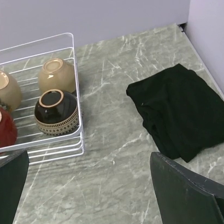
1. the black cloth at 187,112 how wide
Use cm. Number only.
16.7
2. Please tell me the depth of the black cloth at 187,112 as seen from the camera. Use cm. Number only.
42.9
